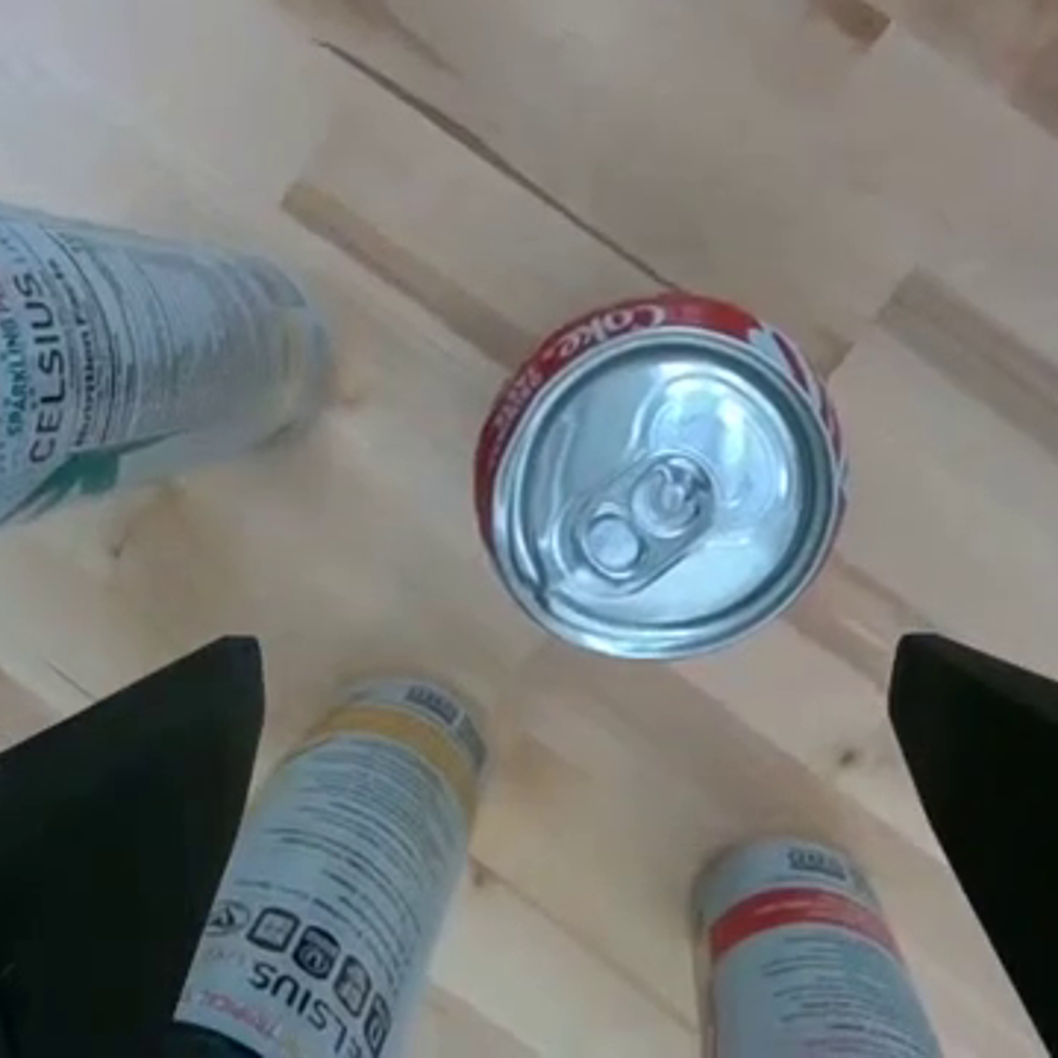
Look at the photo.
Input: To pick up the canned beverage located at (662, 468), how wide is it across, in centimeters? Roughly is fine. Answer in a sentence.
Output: The width of the canned beverage located at (662, 468) is 6 cm.
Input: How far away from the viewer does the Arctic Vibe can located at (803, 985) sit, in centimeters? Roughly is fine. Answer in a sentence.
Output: From the viewpoint of this photo, the Arctic Vibe can located at (803, 985) is 22 cm away.
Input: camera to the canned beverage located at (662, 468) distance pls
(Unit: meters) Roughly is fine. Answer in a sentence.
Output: The canned beverage located at (662, 468) lies at roughly 0.15 m from the camera.
